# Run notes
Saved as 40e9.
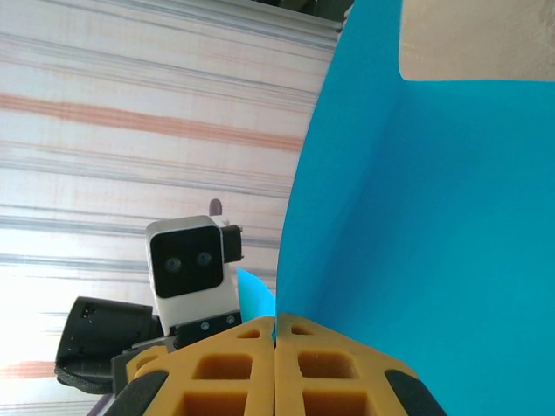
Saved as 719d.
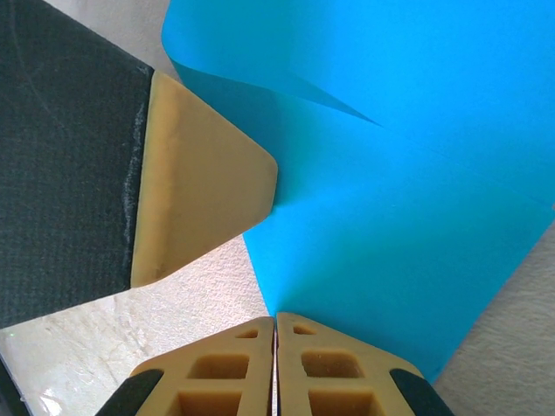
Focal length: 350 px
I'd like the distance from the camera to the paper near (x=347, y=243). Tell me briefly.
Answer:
It's 79 mm away.
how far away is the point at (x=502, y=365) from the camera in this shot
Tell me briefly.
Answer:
Roughly 64 mm from the viewpoint.
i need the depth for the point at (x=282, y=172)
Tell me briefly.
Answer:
86 mm.
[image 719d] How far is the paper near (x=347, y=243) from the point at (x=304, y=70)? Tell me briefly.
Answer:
Around 41 mm, point to point.
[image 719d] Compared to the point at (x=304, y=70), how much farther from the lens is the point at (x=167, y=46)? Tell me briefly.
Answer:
24 mm, approximately.
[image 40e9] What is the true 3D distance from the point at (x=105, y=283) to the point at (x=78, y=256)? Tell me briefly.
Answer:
76 mm
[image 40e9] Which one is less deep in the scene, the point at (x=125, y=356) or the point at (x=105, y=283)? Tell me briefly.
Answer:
The nearer one is the point at (x=125, y=356).
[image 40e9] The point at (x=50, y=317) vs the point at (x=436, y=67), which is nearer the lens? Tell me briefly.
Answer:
The point at (x=436, y=67) is closer.
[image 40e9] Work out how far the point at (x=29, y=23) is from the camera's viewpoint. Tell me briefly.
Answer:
Estimated at 604 mm.
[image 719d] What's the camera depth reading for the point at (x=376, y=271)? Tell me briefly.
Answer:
That's 76 mm.
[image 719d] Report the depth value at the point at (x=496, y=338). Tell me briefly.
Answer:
Maybe 64 mm.
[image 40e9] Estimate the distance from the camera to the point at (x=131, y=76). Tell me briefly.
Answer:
It's about 655 mm away.
